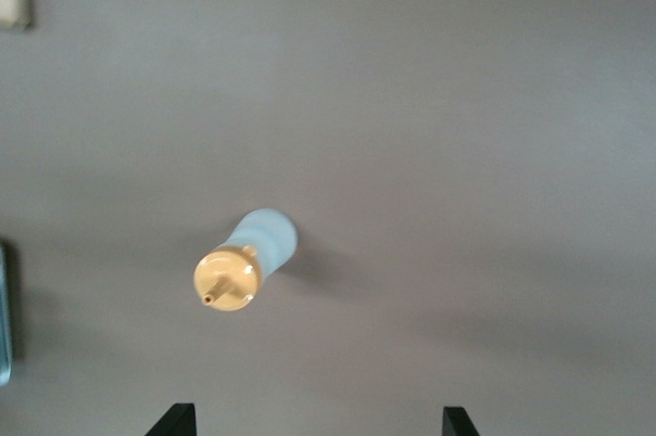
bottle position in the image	[247, 261]
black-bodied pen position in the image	No black-bodied pen in view
